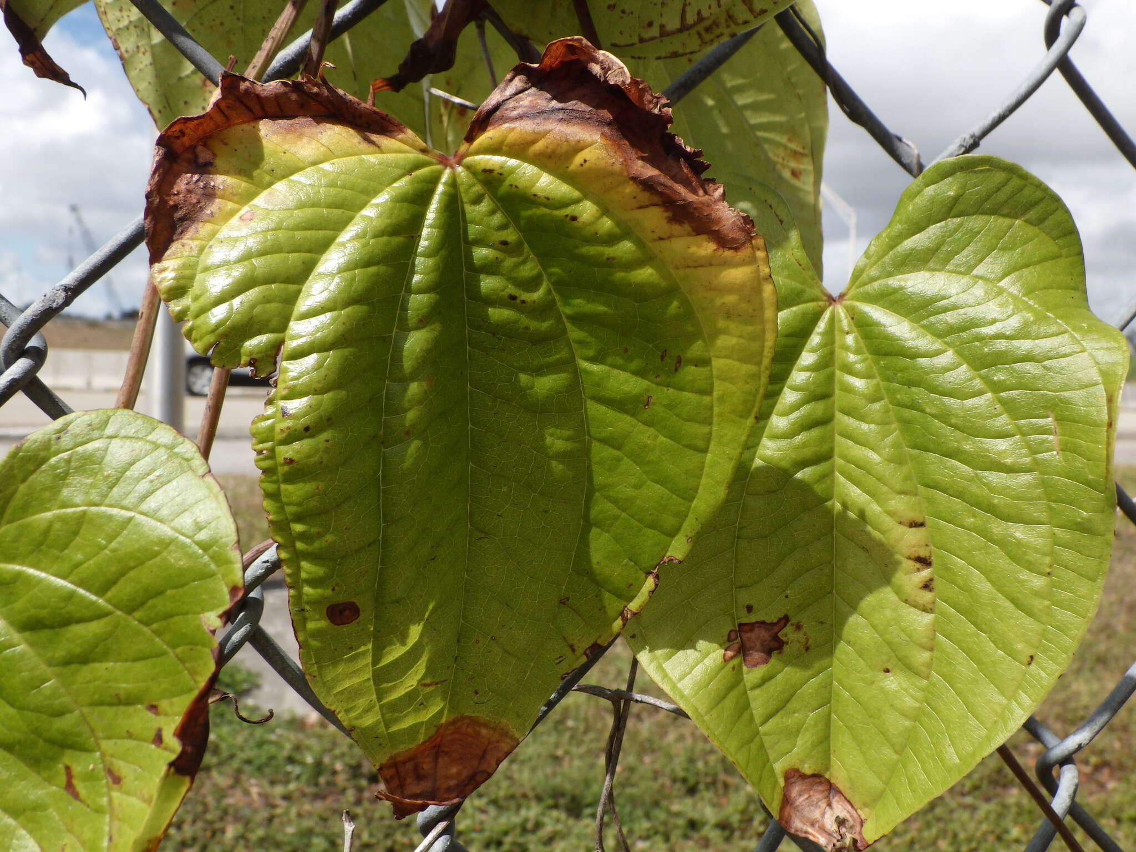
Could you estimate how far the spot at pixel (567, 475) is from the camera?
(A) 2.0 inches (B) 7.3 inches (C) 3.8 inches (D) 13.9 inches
B
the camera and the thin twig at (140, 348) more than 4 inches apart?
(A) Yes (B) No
A
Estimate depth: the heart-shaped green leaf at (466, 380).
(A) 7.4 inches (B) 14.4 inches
A
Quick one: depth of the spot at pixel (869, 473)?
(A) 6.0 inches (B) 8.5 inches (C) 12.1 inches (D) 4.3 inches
B
